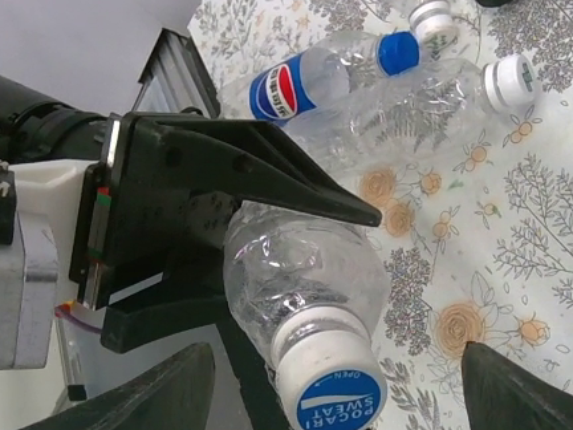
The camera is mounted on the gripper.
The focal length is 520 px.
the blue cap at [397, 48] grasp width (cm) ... 3.4
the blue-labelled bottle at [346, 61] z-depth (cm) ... 41.8
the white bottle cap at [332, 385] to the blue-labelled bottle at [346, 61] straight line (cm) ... 34.6
